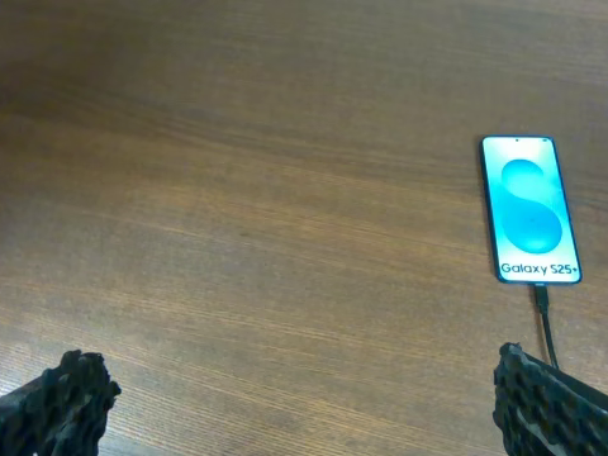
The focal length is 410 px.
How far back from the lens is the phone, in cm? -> 40.1 cm
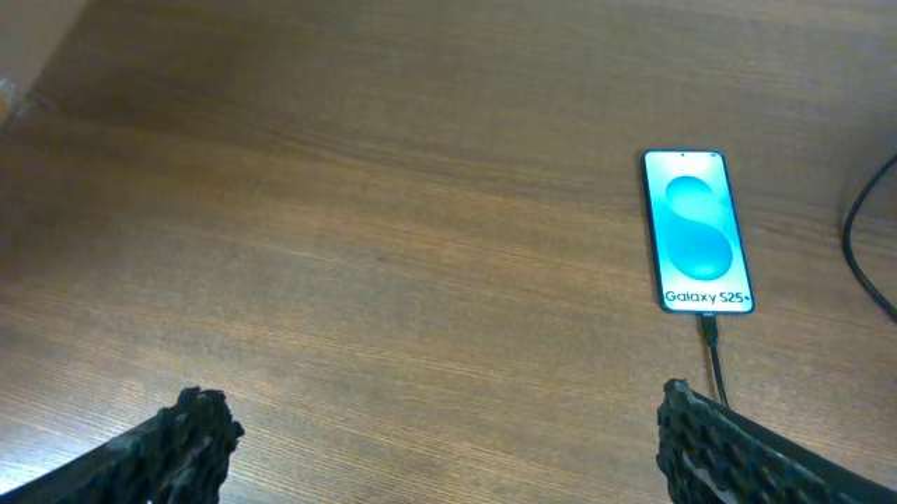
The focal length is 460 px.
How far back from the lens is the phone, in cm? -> 38.6 cm
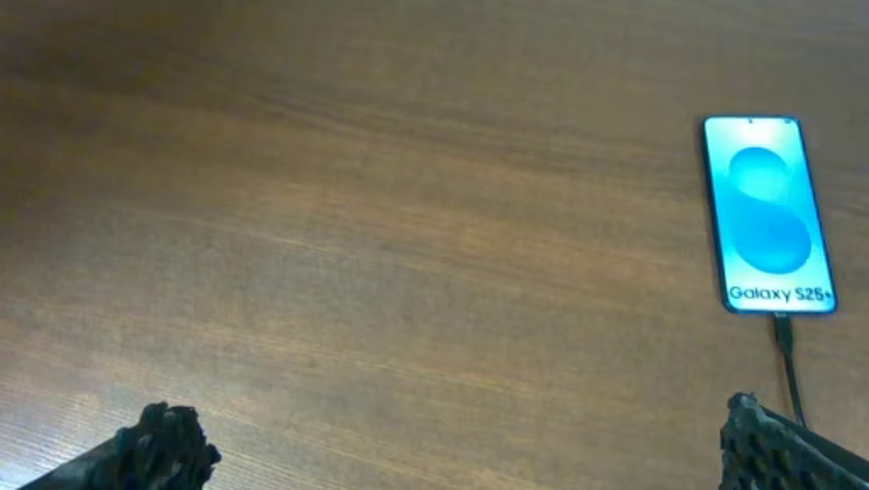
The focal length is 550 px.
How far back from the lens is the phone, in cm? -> 38.6 cm
